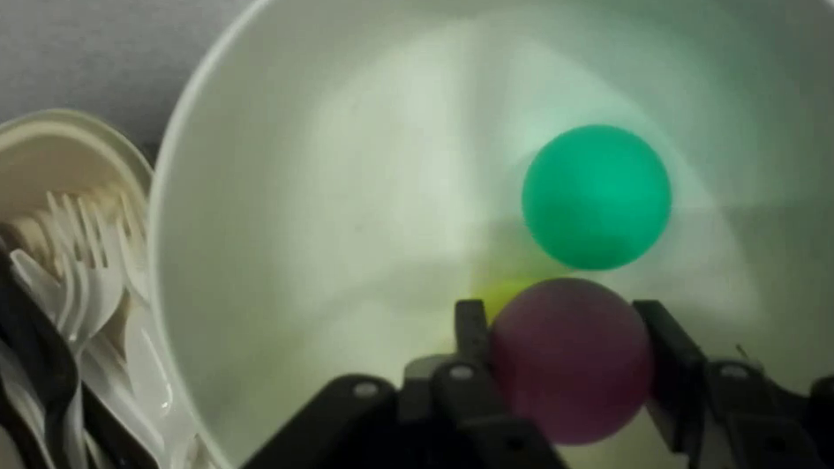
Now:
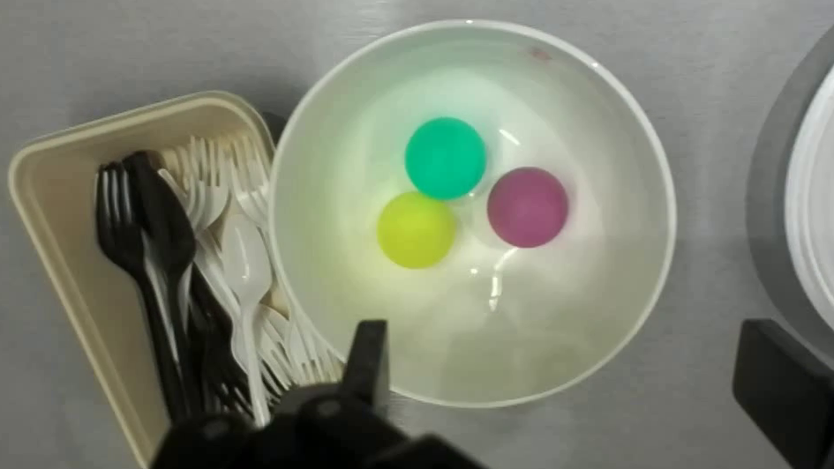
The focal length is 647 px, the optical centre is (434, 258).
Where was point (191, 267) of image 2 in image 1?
[80, 393]
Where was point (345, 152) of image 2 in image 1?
[292, 190]
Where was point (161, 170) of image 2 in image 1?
[14, 252]
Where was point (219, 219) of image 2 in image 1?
[116, 316]
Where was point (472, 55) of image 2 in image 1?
out of view
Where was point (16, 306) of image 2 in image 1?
out of view
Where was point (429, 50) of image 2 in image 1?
out of view
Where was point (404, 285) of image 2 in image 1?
hidden
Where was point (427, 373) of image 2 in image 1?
out of view
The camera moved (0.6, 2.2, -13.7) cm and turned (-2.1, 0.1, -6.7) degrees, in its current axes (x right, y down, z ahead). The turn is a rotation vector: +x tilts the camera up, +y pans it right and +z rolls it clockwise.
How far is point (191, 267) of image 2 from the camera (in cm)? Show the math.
Match in image 1: (80, 393)
Lens distortion: small
Without the rotation = (80, 393) rotated by (2.1, -0.1, 6.7) degrees = (69, 327)
Parallax in x = 69 − 191 = -122 px
Pixels from centre = 69 − 434 = -365 px
Depth = (focal length × move right − pixels from centre × move ahead) / parallax = (647 × 0.6 − (-365) × (-13.7)) / (-122) = (388.2 − 5000.5) / (-122) = -4612.3 / (-122) = 37.8 cm
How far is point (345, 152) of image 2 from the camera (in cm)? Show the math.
Match in image 1: (292, 190)
Lens distortion: small
Without the rotation = (292, 190) rotated by (2.1, -0.1, 6.7) degrees = (300, 150)
Parallax in x = 300 − 345 = -45 px
Pixels from centre = 300 − 434 = -134 px
Depth = (focal length × move right − pixels from centre × move ahead) / parallax = (647 × 0.6 − (-134) × (-13.7)) / (-45) = (388.2 − 1835.8) / (-45) = -1447.6 / (-45) = 32.2 cm
